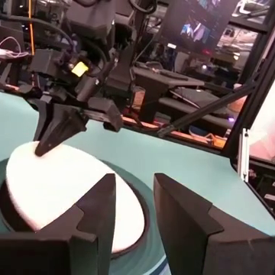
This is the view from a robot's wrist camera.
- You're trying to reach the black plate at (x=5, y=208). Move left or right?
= left
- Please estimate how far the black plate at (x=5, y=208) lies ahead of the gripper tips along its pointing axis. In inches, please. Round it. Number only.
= 5
